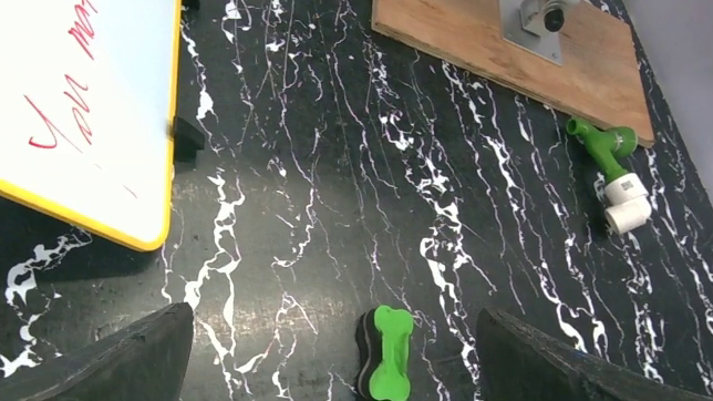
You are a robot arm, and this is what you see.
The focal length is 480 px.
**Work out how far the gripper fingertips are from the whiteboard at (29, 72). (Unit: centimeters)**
The fingertips are 21.3 centimeters from the whiteboard at (29, 72).

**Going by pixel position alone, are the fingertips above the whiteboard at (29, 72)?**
No.

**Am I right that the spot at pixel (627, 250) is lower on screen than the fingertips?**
No.

